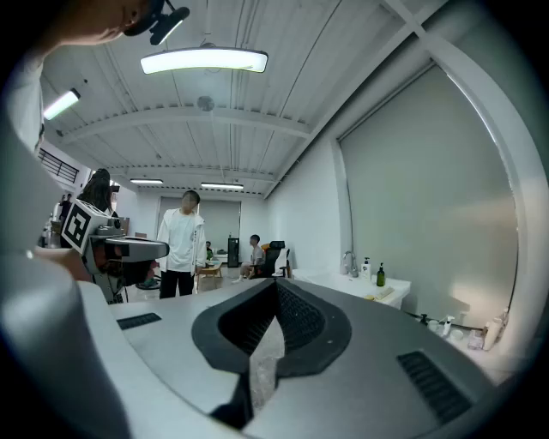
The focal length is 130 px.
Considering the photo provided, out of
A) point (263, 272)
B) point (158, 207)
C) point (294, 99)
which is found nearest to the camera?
point (294, 99)

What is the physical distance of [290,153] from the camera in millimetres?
2642

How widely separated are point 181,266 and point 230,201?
4045 millimetres

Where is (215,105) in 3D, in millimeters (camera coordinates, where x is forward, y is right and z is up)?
(1424, -851, 1601)

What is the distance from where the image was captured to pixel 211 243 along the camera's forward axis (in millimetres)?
4709

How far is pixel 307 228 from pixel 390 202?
1354 millimetres

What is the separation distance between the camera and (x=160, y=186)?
4.11 metres

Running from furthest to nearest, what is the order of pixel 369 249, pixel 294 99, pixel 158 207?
pixel 158 207
pixel 294 99
pixel 369 249

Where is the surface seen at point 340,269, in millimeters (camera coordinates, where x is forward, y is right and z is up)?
(1213, 690, -551)

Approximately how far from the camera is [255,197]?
523.7cm

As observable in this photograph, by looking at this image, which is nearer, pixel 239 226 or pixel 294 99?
pixel 294 99

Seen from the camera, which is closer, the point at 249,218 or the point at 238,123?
the point at 238,123

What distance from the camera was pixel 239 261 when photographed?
4.73m

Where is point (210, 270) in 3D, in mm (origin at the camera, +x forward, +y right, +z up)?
(2434, -1345, -1122)

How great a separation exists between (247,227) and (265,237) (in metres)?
0.80

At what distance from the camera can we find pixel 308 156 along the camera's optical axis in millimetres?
2258

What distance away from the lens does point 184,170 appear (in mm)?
3045

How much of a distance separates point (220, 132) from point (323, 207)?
2201mm

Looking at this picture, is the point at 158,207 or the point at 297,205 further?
the point at 158,207

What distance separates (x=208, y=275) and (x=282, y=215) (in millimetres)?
2666

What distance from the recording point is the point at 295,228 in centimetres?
266.7

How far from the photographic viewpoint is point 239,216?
5.08m

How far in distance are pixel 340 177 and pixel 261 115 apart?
1.44 m
